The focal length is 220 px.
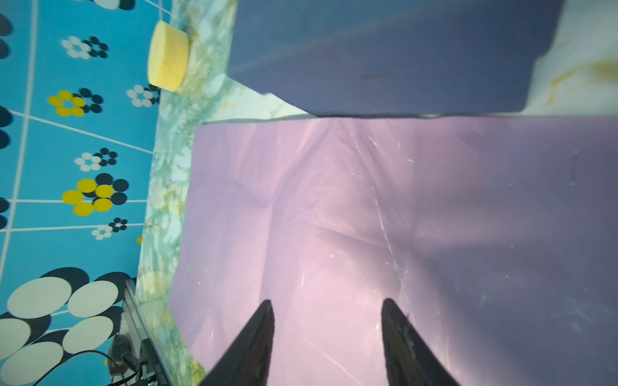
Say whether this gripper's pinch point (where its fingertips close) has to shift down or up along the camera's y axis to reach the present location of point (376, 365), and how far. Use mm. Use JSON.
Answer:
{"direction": "down", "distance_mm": 50}

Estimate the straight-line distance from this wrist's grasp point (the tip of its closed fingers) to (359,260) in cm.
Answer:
5.2

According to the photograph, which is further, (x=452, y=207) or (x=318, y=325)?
(x=318, y=325)

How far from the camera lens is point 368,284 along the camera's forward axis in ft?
0.445

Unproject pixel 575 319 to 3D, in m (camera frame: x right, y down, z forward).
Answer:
(0.095, 0.048, 0.082)

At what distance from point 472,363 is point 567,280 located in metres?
0.053

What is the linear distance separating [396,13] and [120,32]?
67.3cm

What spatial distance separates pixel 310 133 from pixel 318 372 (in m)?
0.167

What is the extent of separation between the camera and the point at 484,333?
0.099 meters

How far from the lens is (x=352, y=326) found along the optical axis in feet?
0.460

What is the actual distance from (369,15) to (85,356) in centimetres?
82.6

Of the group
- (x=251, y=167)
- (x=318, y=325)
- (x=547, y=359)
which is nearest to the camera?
(x=547, y=359)

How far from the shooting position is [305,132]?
0.178m

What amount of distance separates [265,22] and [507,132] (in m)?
0.120

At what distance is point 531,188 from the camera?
0.304 ft

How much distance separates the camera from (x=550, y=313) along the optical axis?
0.284 ft

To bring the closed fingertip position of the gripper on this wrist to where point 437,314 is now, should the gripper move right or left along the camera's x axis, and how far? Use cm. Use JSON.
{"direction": "right", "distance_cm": 5.8}

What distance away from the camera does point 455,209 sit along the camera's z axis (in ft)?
0.360

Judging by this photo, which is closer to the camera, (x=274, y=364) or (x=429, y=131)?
(x=429, y=131)

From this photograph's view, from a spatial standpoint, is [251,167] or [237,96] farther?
[237,96]

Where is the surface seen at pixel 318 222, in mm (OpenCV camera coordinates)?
(-6, 24, 163)

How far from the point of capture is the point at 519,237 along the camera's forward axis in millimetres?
94

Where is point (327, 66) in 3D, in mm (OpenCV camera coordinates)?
(0, -48, 91)

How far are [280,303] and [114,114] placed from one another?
57.6cm

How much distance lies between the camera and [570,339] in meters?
0.083

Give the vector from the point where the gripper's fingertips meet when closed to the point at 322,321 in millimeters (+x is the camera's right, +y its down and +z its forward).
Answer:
(-2, 40, 60)

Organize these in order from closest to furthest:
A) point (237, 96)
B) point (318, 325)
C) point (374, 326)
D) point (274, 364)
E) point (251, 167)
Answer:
point (374, 326), point (318, 325), point (274, 364), point (251, 167), point (237, 96)
